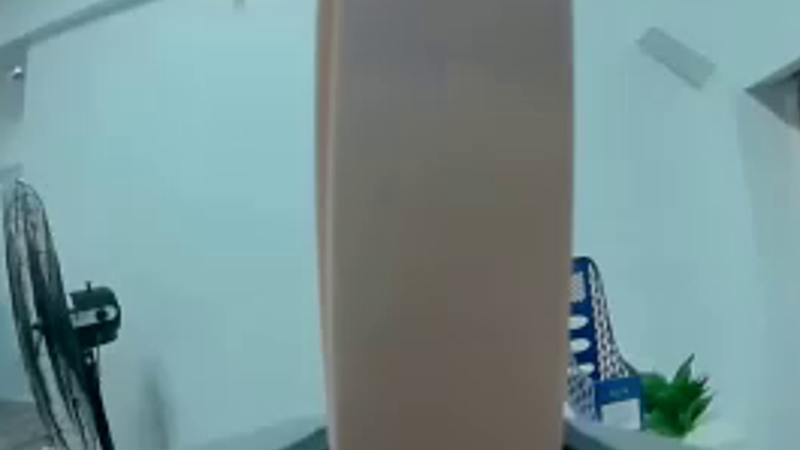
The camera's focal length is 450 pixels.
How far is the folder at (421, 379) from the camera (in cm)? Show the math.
Physical span ≈ 4.0 cm
Endpoints: (327, 379), (563, 379)
Span in the image = 563 - 327 = 236 px
Depth = focal length × physical span / span in the image = 450 × 4.0 / 236 = 7.6 cm
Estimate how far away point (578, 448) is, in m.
0.078
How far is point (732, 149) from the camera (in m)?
1.085
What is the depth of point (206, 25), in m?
1.338
